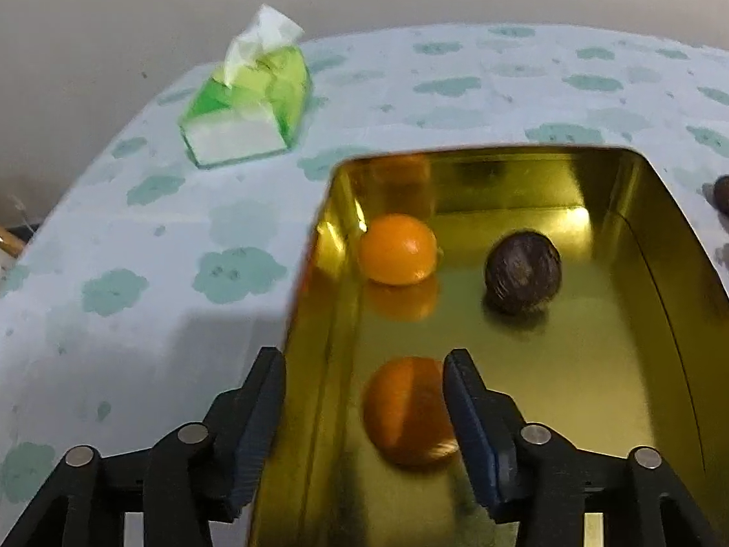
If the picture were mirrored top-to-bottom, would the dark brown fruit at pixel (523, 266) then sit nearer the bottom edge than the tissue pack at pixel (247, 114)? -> No.
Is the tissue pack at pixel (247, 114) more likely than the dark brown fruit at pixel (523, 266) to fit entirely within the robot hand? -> No.
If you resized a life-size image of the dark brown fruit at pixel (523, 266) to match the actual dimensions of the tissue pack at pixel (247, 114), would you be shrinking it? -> No.
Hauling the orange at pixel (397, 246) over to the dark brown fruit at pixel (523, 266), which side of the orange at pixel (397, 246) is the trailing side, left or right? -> Left.
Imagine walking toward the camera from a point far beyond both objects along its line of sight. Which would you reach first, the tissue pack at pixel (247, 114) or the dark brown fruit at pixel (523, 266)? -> The tissue pack.
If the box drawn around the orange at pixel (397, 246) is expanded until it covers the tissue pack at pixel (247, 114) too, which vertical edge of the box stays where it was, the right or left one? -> Right.
